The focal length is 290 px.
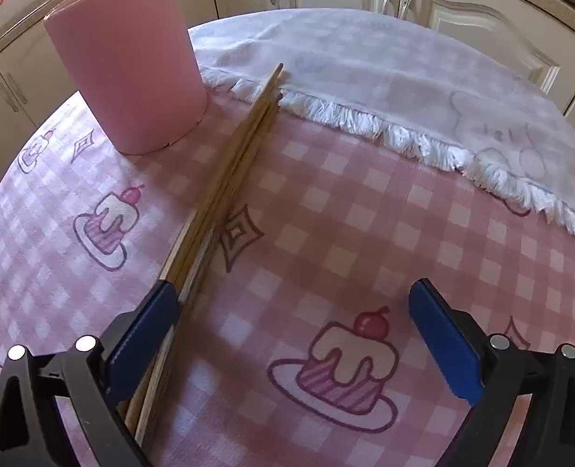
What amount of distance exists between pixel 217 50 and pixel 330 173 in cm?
16.7

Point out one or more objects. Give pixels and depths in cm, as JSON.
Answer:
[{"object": "pink checked tablecloth", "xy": [339, 241], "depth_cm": 13.2}, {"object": "fringed white cloth", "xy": [385, 68], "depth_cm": 18.5}]

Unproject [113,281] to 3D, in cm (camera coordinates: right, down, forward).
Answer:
(-9.0, 2.7, 13.0)

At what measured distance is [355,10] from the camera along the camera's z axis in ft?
0.802

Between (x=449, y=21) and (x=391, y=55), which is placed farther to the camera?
(x=449, y=21)

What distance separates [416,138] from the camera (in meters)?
0.151

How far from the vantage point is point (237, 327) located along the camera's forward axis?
4.64 inches

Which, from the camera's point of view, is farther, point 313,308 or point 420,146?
point 420,146

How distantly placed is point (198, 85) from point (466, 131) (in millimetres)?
180

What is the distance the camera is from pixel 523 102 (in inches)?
6.51

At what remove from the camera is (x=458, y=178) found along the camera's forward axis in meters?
0.140

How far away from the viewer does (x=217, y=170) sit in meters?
0.150

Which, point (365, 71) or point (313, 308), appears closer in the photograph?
point (313, 308)

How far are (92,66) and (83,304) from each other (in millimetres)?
125

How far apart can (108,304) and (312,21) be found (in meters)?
0.296

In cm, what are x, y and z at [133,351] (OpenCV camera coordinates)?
(-4.7, 3.7, 7.4)

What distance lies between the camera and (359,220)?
0.444ft

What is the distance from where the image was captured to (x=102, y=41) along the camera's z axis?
3.74 inches
